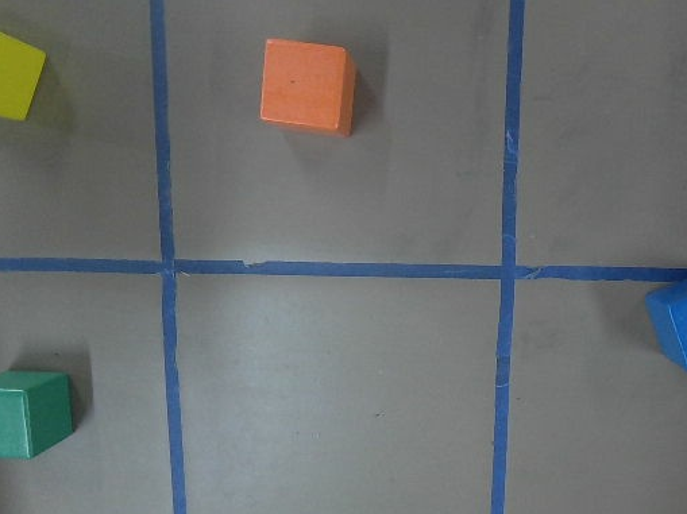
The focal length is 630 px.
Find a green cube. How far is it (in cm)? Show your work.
Pixel: (34, 409)
Edges: (35, 373), (35, 455)
Span in the image = 455 - 373 = 82 px
True span ≈ 5.9 cm
Distance = focal length * true span / span in the image = 630 * 5.9 / 82 = 45.3 cm
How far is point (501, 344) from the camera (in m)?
0.46
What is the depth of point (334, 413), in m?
0.47
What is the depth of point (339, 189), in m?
0.44
